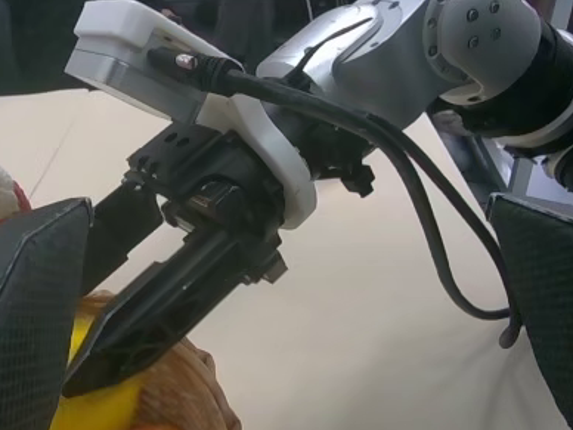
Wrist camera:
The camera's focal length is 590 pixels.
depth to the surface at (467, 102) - 287 mm
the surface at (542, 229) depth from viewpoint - 92 mm
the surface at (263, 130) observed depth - 204 mm
